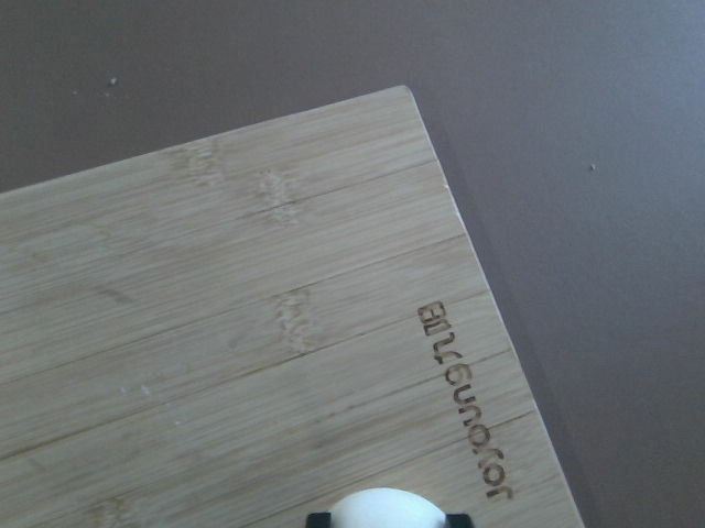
**Question:** The white bun near (387, 507) — depth?
a. 8.1 cm
b. 16.2 cm
c. 32.6 cm
d. 4.0 cm
**Answer:** b

**Question:** At what distance from the camera does the wooden cutting board near (220, 329) appear?
a. 12.5 cm
b. 25.5 cm
c. 17.9 cm
d. 36.3 cm
**Answer:** c

**Question:** Based on this photo, what's the distance between the wooden cutting board near (220, 329) and the white bun near (387, 507)?
a. 8.1 cm
b. 13.7 cm
**Answer:** a

**Question:** Which is nearest the camera out of pixel (434, 108) and pixel (97, 205)?
a. pixel (97, 205)
b. pixel (434, 108)
**Answer:** a

